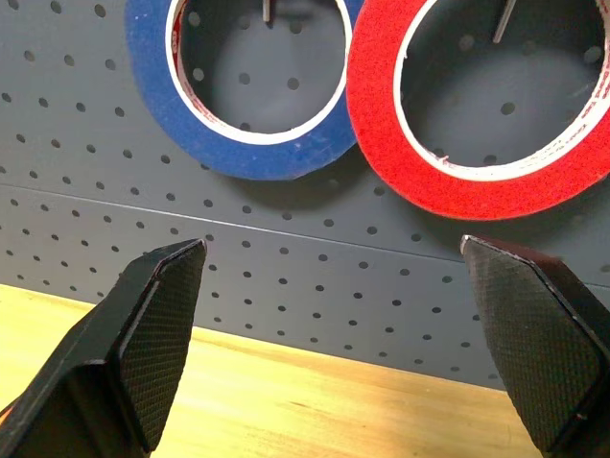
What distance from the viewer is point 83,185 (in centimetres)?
24.0

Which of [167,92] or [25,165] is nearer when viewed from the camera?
[167,92]

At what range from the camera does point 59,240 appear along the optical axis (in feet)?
0.892

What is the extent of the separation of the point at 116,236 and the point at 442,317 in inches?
8.95

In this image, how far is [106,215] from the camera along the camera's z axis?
0.818 ft

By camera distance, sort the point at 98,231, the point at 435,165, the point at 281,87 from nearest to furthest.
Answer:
the point at 435,165
the point at 281,87
the point at 98,231

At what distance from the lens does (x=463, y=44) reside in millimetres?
152

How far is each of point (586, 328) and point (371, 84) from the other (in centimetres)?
10.6

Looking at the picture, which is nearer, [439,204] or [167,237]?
[439,204]

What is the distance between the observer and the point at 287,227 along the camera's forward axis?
0.748 feet

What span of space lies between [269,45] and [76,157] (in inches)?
5.59

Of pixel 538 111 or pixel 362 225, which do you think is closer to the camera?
pixel 538 111

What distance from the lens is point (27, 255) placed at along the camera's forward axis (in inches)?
11.37

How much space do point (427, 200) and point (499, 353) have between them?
0.269ft

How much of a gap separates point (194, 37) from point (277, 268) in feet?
0.464

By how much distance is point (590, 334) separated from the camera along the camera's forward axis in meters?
0.061

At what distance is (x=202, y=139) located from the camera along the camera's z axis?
176mm

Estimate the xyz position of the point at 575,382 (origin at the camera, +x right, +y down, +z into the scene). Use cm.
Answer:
(4.5, 2.5, 6.2)

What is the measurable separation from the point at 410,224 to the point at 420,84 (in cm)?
7.8

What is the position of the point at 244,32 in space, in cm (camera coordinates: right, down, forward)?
(-2.8, -9.0, 17.0)

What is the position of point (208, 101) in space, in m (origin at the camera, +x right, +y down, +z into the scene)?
(-0.048, -0.064, 0.188)

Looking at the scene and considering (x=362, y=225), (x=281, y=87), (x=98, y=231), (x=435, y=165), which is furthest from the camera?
(x=98, y=231)

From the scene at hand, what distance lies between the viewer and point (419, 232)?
0.702 feet
